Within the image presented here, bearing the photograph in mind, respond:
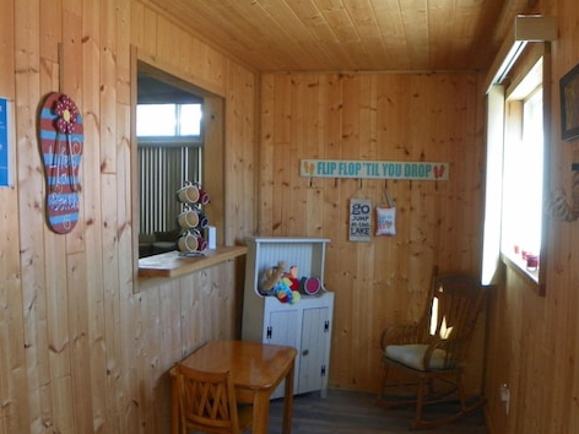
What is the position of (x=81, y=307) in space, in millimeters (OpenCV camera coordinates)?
(-830, 362, 2273)

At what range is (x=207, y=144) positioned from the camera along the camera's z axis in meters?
3.79

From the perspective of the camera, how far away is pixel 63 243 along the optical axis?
2150 millimetres

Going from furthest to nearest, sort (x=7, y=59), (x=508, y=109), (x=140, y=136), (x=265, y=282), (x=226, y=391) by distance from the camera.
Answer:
(x=140, y=136) > (x=265, y=282) > (x=508, y=109) > (x=226, y=391) > (x=7, y=59)

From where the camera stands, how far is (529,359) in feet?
7.96

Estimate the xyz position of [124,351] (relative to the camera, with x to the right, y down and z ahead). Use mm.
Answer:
(-759, 620, 2604)

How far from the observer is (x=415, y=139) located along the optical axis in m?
4.17

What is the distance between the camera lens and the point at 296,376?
13.1 feet

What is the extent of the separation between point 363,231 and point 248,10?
196cm

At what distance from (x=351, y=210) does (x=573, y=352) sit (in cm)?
262

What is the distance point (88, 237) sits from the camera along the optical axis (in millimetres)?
2326

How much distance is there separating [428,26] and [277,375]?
206 cm

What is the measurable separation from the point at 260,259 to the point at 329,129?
1110 mm

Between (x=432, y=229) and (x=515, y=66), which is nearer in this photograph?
(x=515, y=66)

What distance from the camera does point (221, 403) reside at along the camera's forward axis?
2813mm

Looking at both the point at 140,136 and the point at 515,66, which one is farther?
the point at 140,136

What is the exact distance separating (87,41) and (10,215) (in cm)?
83

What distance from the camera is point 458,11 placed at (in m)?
2.80

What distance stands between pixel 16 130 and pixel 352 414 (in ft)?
9.47

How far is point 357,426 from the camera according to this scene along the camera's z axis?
3.67 metres

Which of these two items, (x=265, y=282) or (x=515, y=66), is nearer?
(x=515, y=66)

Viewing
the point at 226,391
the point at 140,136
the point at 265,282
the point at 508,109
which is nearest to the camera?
the point at 226,391

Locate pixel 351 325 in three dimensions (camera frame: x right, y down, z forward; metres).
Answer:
(0.48, 0.84, 4.32)
